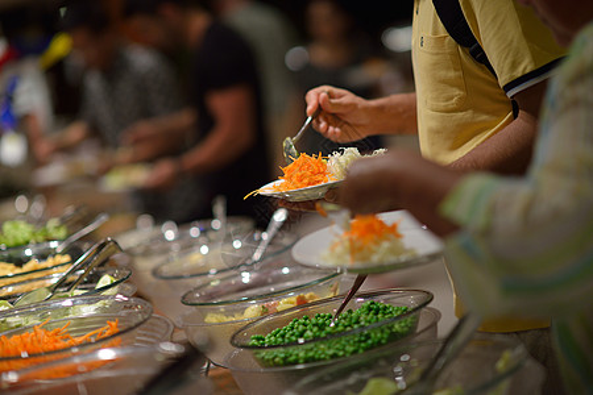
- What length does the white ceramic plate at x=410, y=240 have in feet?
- 0.6 ft
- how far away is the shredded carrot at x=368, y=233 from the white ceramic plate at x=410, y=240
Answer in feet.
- 0.2 ft
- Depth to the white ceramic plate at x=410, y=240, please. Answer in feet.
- 4.2 ft
